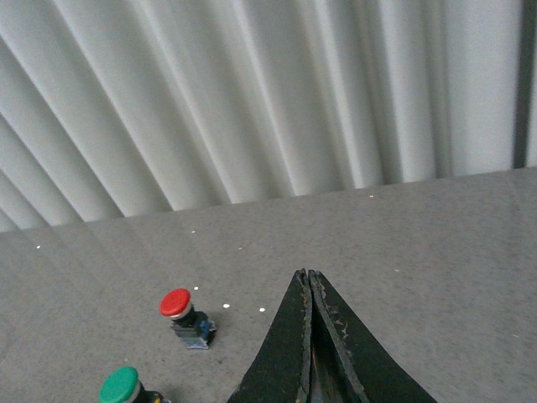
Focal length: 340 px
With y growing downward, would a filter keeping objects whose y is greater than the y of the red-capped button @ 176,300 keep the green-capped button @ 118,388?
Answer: yes
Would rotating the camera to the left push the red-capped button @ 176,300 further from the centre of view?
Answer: no
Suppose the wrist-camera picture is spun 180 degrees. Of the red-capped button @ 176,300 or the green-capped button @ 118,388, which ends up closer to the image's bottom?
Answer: the red-capped button
